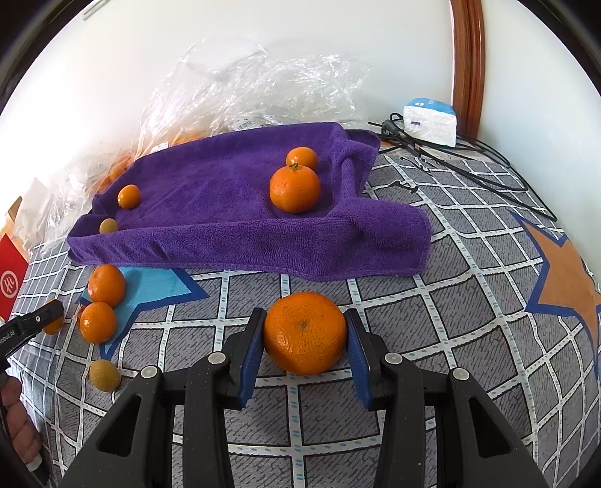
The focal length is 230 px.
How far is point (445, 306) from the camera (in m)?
0.12
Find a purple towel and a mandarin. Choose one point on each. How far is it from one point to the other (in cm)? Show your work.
Purple towel: pixel (205, 212), depth ≈ 20.6 cm
Mandarin: pixel (305, 327), depth ≈ 9.5 cm
Difference across the image ≈ 12.0 cm
Depth difference = 20.6 − 9.5 = 11.1 cm
Distance = √(difference across the image² + depth difference²) = √(12.0² + 11.1²) = 16.3 cm
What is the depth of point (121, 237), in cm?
15.0
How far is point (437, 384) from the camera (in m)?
0.06
